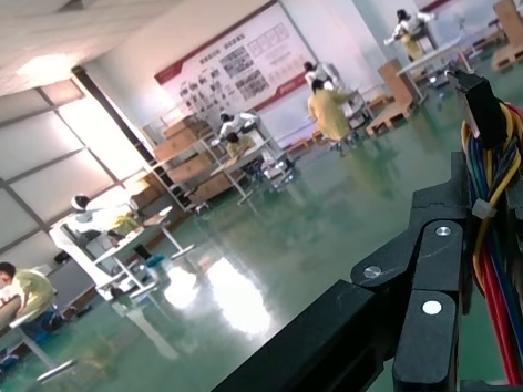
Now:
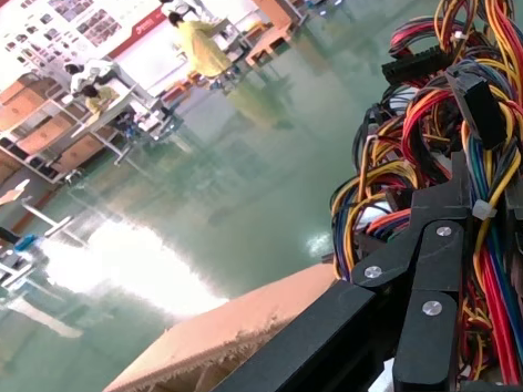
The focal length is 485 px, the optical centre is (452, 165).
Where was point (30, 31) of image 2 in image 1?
[201, 82]
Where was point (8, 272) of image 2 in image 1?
[136, 285]
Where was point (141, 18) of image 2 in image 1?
[286, 80]
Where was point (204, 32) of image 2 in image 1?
[336, 100]
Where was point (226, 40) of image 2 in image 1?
[352, 108]
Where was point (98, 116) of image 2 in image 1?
[235, 160]
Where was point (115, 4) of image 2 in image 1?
[269, 67]
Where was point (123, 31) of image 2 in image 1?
[269, 90]
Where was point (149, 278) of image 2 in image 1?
[250, 320]
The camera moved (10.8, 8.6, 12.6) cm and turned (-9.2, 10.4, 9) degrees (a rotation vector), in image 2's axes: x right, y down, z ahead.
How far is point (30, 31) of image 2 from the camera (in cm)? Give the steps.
Match in image 1: (201, 82)
Lens distortion: too large to triangulate
Estimated depth: about 678.2 cm
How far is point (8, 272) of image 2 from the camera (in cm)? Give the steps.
Match in image 1: (136, 285)
Lens distortion: too large to triangulate
Estimated depth: about 554.3 cm
